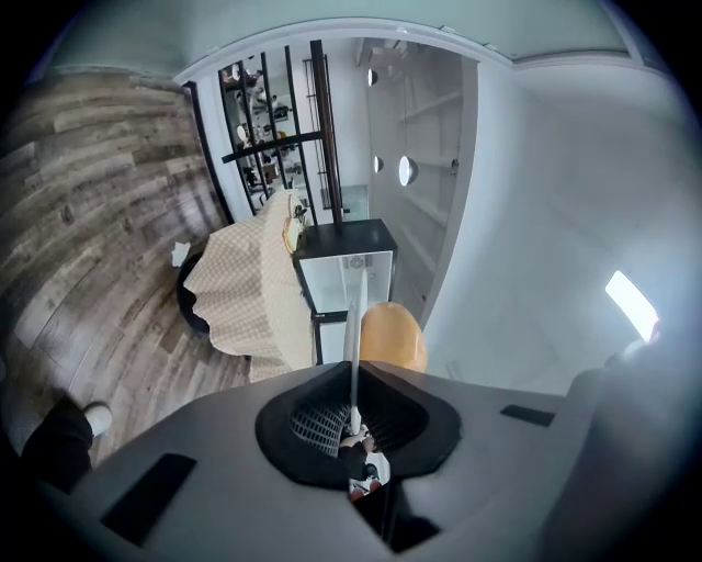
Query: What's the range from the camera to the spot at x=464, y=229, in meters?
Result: around 1.500 meters
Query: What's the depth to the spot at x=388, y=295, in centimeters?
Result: around 90.3 centimeters
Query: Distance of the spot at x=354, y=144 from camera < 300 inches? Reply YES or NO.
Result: YES
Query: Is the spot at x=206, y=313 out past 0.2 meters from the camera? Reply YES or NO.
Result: YES
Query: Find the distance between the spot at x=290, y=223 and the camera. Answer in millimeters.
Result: around 688 millimeters
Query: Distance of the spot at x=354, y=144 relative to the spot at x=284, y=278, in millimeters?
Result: around 5717 millimeters
